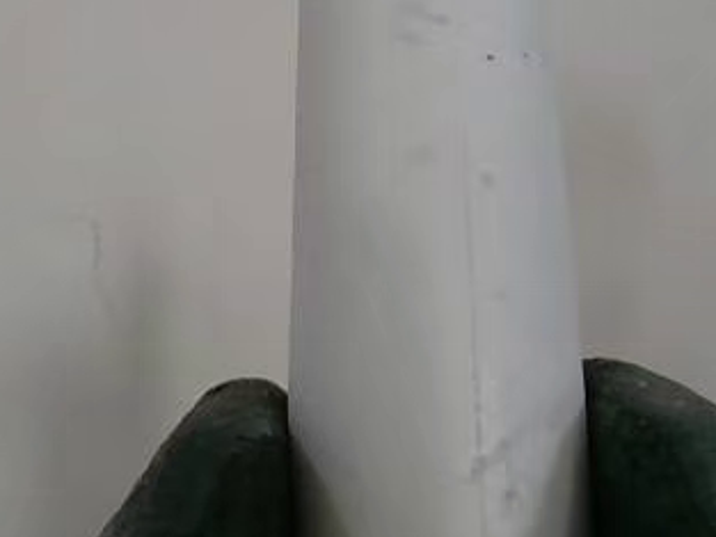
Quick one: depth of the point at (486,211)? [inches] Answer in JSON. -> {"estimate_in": 3.2}
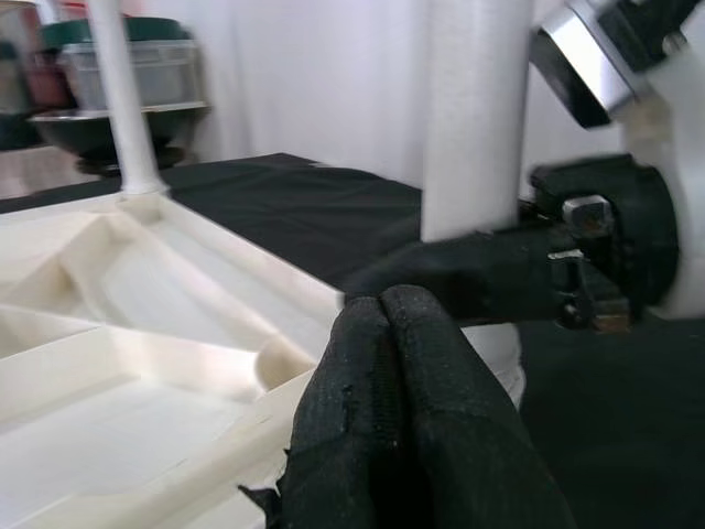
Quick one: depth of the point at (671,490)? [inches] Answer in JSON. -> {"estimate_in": 7.0}
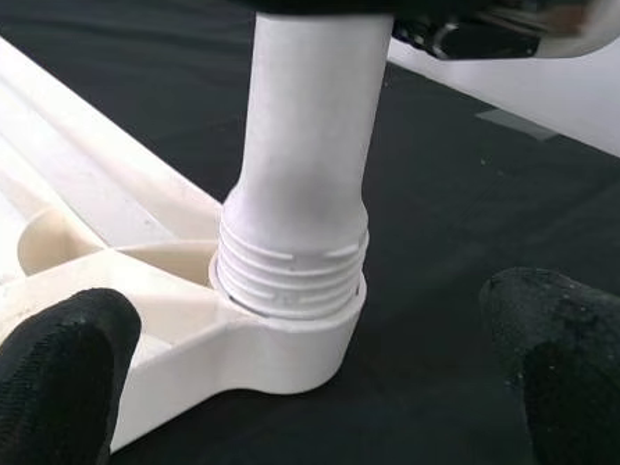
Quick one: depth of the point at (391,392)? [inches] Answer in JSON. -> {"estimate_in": 7.8}
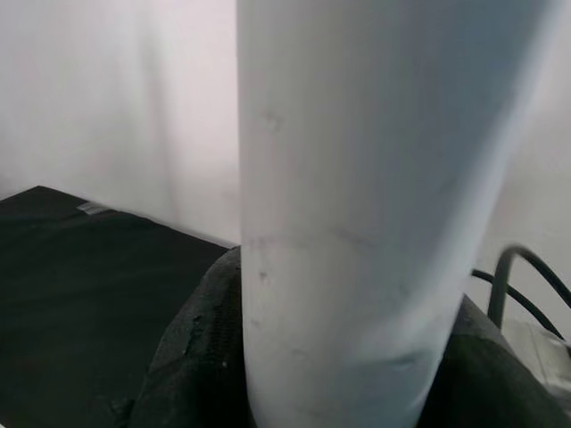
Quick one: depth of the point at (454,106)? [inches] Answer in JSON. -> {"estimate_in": 1.8}
